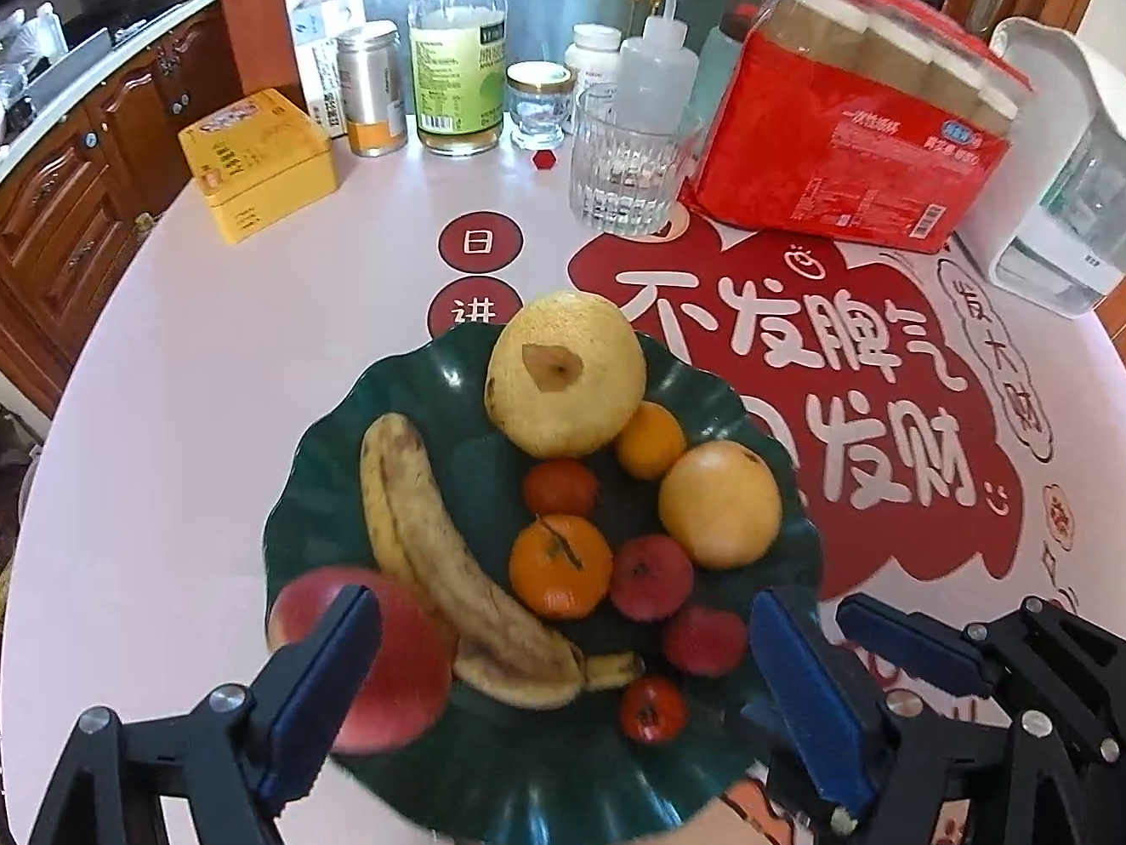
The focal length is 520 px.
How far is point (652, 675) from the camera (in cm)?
20.3
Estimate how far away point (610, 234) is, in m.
0.339
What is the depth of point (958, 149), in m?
0.266
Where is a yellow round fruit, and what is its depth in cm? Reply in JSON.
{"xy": [721, 496], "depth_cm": 19.7}
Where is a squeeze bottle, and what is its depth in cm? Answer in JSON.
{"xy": [655, 82], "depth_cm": 31.8}
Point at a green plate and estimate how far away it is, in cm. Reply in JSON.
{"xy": [542, 785], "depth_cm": 17.4}
